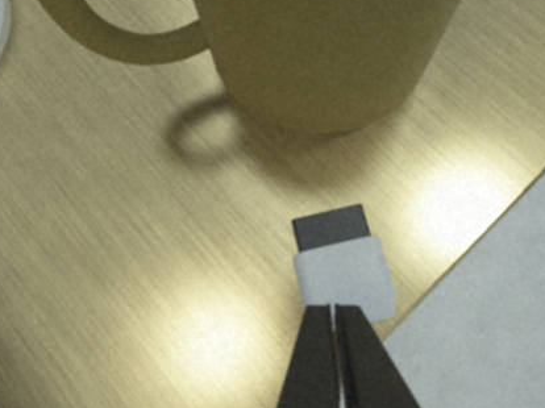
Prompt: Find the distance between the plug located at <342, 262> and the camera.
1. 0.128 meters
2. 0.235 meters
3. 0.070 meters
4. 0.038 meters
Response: 1.

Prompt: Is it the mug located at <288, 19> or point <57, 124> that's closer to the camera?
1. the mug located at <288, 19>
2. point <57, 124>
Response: 1.

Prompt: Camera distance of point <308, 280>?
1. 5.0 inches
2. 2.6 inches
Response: 1.

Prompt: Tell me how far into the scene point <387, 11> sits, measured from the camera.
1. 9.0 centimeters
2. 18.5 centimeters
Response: 1.

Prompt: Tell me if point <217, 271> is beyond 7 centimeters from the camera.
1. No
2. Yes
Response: 2.

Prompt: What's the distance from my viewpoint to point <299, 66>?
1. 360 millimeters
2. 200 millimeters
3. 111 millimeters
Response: 3.

